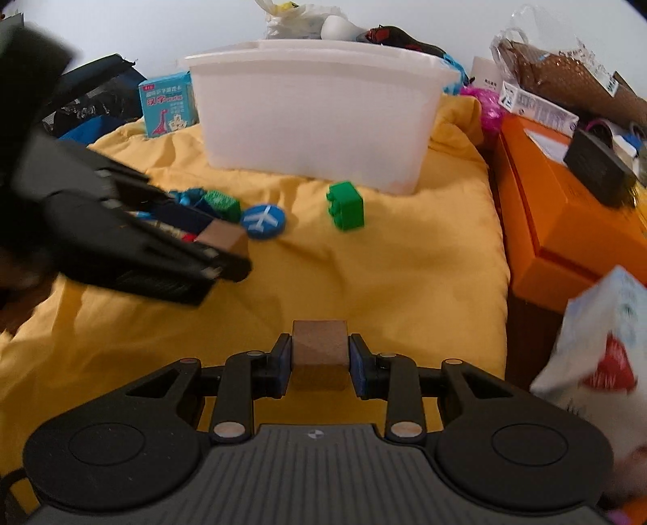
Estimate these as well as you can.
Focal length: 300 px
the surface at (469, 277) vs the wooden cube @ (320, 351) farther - the surface at (469, 277)
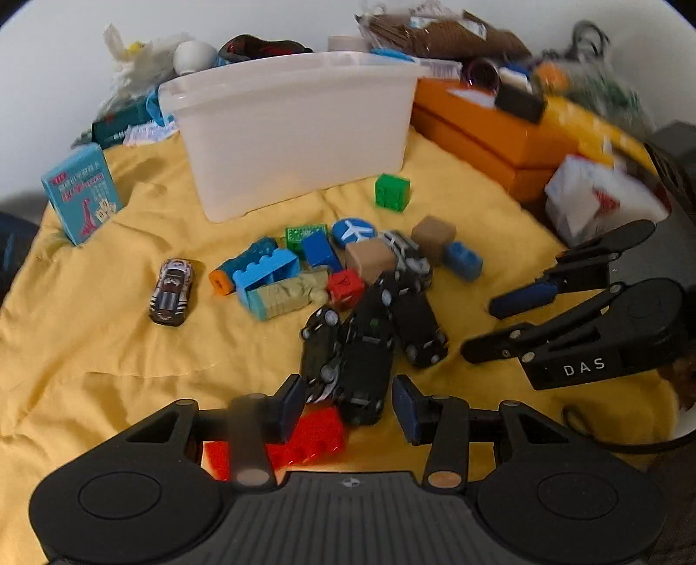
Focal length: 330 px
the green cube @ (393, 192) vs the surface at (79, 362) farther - the green cube @ (393, 192)
